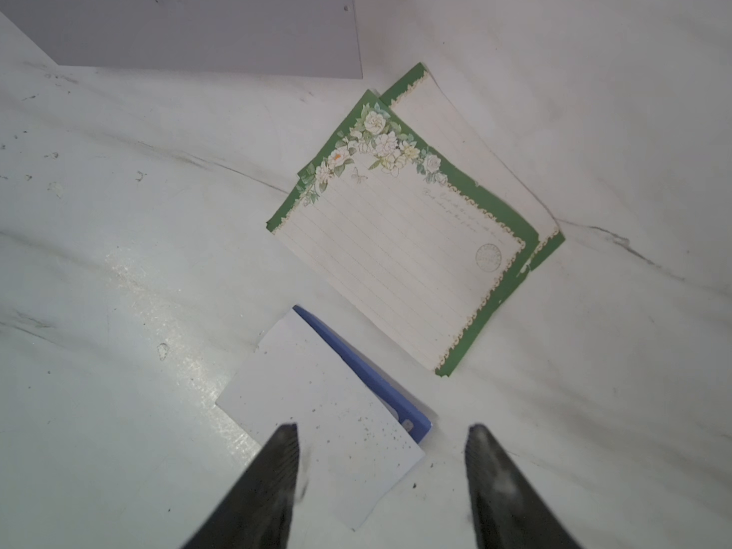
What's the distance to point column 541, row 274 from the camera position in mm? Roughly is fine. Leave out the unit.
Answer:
247
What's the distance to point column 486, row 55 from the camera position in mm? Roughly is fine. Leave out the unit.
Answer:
257
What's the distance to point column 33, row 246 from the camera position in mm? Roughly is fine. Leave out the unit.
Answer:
256
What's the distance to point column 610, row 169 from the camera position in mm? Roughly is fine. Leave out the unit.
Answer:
251
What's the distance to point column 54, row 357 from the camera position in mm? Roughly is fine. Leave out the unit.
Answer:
253
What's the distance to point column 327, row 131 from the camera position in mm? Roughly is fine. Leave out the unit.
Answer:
256
